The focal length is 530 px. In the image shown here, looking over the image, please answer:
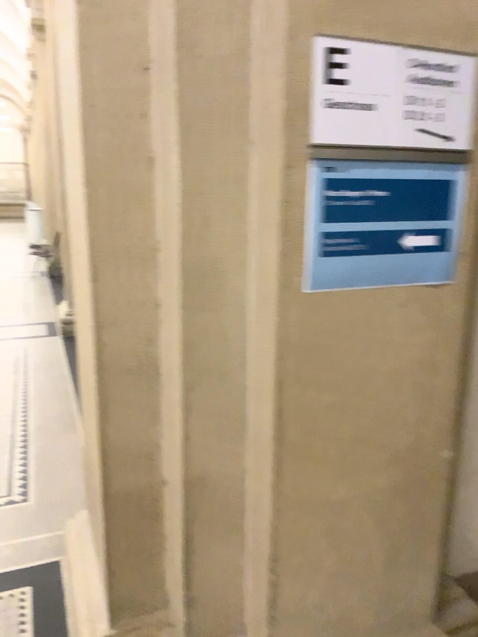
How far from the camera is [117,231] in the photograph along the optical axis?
52.6 inches

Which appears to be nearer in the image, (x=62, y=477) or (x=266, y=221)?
(x=266, y=221)

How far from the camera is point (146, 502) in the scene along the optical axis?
154 centimetres

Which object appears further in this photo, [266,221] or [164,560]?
[164,560]

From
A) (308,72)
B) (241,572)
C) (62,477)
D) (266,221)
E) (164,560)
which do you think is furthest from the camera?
(62,477)

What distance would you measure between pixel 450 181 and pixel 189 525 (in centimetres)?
108

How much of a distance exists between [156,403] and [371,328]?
0.62 meters

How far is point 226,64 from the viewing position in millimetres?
1167

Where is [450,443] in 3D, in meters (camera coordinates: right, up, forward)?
(0.66, -0.40, 1.67)

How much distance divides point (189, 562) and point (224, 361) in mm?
566

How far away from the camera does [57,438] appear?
10.8 ft

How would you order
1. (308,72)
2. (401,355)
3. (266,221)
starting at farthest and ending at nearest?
(401,355)
(266,221)
(308,72)

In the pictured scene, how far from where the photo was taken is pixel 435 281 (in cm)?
130

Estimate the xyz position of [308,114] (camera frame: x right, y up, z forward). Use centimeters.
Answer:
(14, 41, 108)

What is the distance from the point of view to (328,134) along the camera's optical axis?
43.8 inches

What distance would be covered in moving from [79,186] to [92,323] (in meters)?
0.35

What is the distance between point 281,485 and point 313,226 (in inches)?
24.2

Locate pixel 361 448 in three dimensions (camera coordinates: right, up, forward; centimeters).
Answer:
(30, -33, 134)

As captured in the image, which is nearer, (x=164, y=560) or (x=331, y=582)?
(x=331, y=582)

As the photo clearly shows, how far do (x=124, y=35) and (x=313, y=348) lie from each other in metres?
0.86

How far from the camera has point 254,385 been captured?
1332 mm

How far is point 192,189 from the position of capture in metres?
1.21

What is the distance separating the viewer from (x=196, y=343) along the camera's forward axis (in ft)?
4.25
